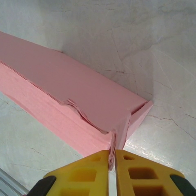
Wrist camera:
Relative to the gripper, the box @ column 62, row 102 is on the left.
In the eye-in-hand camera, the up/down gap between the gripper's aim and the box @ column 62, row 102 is 3 cm up.
